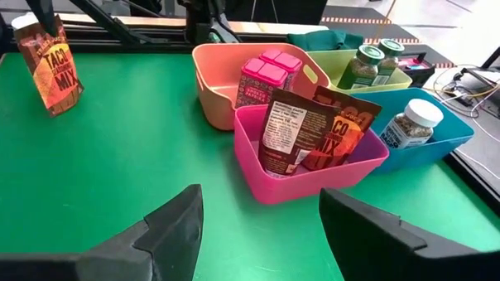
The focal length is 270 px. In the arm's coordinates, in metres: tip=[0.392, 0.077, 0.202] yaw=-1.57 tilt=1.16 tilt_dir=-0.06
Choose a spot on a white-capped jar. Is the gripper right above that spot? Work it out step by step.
White-capped jar: pixel (411, 123)
Where the gripper would land: below the image
Error right in the image ≈ 0.236 m
Error up in the image ≈ 0.218 m
Image right, in the arm's axes = (cos(yaw), sin(yaw)) = (cos(-1.57), sin(-1.57)) = (0.001, -1.000)
Image up, in the arm's axes = (-sin(yaw), cos(yaw)) = (1.000, 0.001)
Move = error right × image right + error up × image up = 0.236 × (0.001, -1.000) + 0.218 × (1.000, 0.001) = (0.218, -0.236) m
Goal = tip + move = (0.392, 0.077) + (0.218, -0.236) = (0.610, -0.159) m
Distance to move = √(0.218² + (-0.236)²) = 0.321 m
Lined up (within 0.02 m)? 0.321 ≥ 0.02, so no
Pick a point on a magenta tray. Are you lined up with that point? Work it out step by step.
Magenta tray: pixel (334, 177)
Where the gripper would land: below the image
Error right in the image ≈ 0.129 m
Error up in the image ≈ 0.153 m
Image right, in the arm's axes = (cos(yaw), sin(yaw)) = (cos(-1.57), sin(-1.57)) = (0.001, -1.000)
Image up, in the arm's axes = (-sin(yaw), cos(yaw)) = (1.000, 0.001)
Move = error right × image right + error up × image up = 0.129 × (0.001, -1.000) + 0.153 × (1.000, 0.001) = (0.153, -0.129) m
Goal = tip + move = (0.392, 0.077) + (0.153, -0.129) = (0.545, -0.052) m
Distance to move = √(0.153² + (-0.129)²) = 0.200 m
Lined up (within 0.02 m)? 0.200 ≥ 0.02, so no
